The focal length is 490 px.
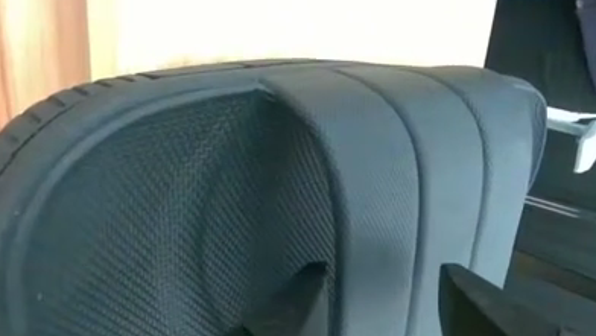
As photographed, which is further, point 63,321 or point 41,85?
point 41,85

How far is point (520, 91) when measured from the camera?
5.42 inches

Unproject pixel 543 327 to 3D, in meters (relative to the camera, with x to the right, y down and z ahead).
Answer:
(0.037, 0.024, 0.070)

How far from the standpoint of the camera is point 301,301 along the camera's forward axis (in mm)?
83

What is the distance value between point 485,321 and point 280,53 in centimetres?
9.5

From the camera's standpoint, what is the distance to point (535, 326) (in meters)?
0.070

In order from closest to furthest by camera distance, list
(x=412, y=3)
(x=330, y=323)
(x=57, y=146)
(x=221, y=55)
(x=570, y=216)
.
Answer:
(x=57, y=146), (x=330, y=323), (x=221, y=55), (x=412, y=3), (x=570, y=216)

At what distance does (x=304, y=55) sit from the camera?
0.151 metres

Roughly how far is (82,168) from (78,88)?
0.068ft

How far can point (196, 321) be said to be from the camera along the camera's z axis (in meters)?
0.103

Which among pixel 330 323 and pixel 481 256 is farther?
pixel 481 256

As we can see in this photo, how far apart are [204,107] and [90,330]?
0.149ft

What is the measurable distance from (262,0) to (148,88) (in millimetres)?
53

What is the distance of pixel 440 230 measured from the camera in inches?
4.60

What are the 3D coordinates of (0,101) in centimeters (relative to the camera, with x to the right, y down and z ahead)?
(-7.5, -1.7, 13.3)

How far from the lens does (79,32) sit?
0.144 metres

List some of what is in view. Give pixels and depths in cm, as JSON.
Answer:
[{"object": "ribbed strap", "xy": [417, 186], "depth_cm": 11.1}]

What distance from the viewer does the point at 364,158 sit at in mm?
101
